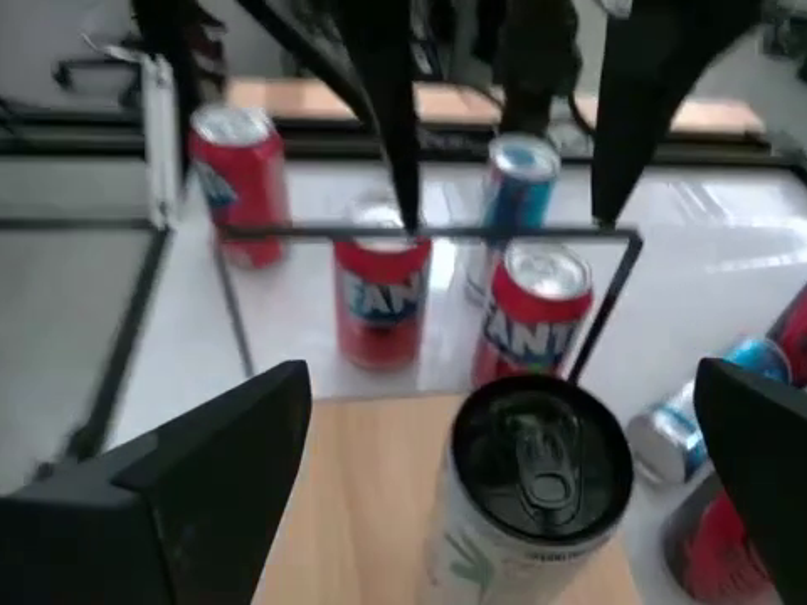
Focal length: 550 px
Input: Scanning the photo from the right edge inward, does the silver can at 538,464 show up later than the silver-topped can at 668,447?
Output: Yes
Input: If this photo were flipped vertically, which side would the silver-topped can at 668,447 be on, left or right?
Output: Right
